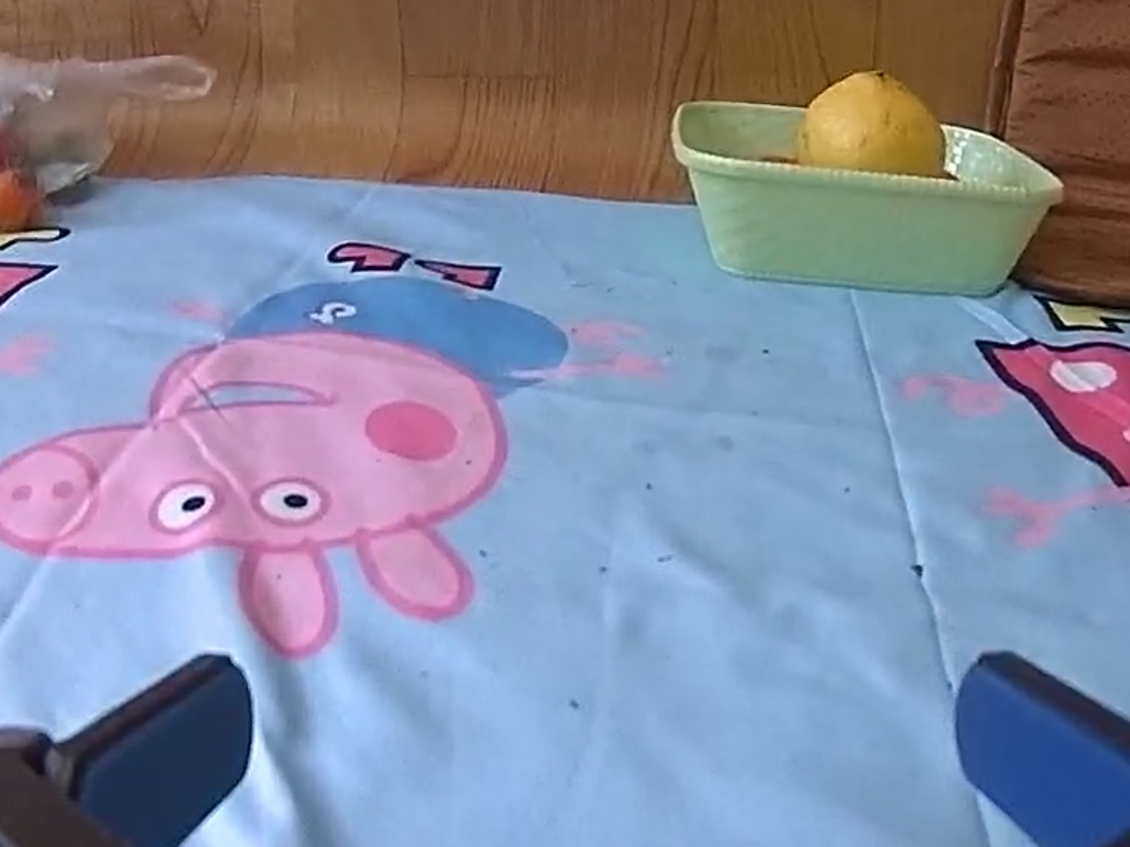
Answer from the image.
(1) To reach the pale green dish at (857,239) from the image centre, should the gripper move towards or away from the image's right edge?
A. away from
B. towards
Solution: B
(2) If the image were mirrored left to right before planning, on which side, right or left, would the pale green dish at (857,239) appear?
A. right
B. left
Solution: B
